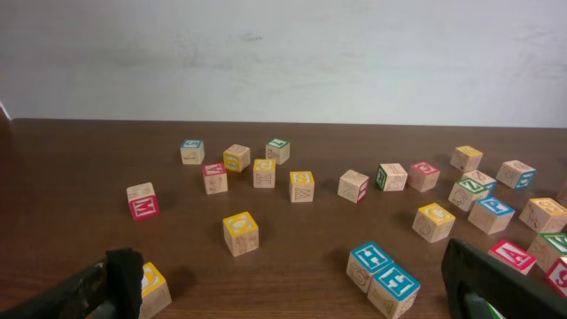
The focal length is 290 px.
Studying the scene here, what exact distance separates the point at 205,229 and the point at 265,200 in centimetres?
9.0

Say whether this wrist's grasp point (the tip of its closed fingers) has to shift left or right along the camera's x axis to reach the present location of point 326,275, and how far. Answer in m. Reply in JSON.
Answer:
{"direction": "right", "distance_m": 0.045}

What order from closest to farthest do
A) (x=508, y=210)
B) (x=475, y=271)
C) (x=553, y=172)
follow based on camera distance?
(x=475, y=271) → (x=508, y=210) → (x=553, y=172)

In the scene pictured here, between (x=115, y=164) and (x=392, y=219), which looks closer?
(x=392, y=219)

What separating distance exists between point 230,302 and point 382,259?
0.489ft

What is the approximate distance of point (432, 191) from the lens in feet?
1.398

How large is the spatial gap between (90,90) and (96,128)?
8.5cm

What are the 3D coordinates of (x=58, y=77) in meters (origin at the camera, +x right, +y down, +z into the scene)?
(-0.461, -0.171, 0.584)

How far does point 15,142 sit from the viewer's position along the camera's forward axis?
52.9 centimetres

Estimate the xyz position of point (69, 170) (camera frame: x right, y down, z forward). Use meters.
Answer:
(-0.339, 0.015, 0.451)

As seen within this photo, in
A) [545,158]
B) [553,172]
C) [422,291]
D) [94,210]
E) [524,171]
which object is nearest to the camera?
[422,291]

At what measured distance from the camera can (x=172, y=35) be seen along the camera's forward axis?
1.792 feet

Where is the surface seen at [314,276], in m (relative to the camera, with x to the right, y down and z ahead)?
(0.032, 0.118, 0.292)

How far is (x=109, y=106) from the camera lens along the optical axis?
0.616 meters

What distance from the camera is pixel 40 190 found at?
1.326 feet

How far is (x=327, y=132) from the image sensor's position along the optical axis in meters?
0.599

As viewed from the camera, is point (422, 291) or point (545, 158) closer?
point (422, 291)

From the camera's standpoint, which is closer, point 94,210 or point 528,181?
point 94,210

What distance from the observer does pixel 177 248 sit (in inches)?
12.58

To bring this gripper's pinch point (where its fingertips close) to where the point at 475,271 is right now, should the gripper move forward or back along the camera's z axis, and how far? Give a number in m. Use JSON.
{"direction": "back", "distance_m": 0.019}

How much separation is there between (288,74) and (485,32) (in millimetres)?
389

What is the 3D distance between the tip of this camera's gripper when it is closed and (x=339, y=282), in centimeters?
22.0

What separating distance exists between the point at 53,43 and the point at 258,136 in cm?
43.4

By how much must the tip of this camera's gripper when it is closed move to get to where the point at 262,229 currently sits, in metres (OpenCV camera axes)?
(-0.024, 0.050, 0.253)

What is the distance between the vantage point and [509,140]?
59.2 centimetres

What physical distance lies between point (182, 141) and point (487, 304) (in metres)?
0.540

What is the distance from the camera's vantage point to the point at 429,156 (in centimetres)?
52.2
